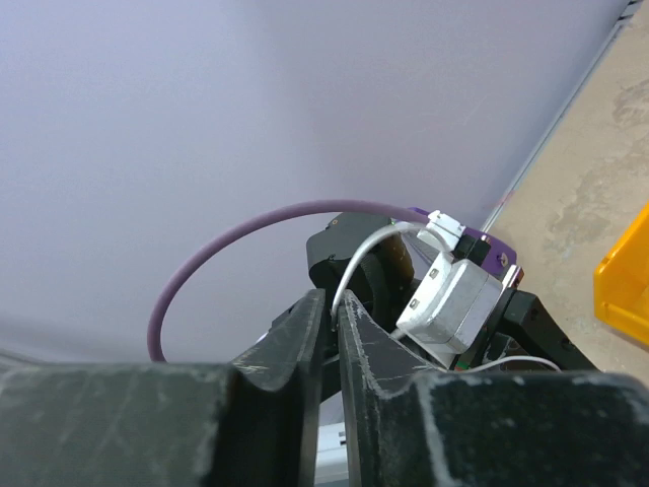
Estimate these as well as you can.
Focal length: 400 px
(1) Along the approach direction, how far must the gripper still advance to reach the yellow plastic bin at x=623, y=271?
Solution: 17.8 centimetres
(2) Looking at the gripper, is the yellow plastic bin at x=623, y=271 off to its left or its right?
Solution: right
